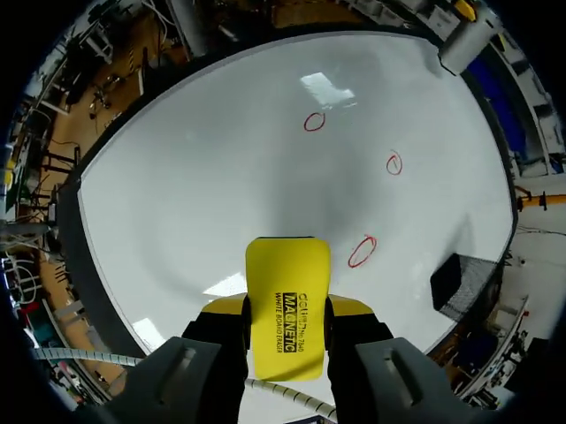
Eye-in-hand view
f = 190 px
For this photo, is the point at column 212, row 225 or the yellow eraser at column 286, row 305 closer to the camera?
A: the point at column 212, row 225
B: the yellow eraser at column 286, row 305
B
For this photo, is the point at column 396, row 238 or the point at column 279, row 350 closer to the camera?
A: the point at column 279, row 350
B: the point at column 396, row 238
A
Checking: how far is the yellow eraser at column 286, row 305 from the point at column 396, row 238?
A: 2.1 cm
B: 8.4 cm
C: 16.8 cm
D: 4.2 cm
C
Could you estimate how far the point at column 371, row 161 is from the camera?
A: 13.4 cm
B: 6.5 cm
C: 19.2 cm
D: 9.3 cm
C
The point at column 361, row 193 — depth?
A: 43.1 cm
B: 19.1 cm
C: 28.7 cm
B
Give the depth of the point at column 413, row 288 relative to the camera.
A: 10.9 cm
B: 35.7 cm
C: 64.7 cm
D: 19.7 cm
D
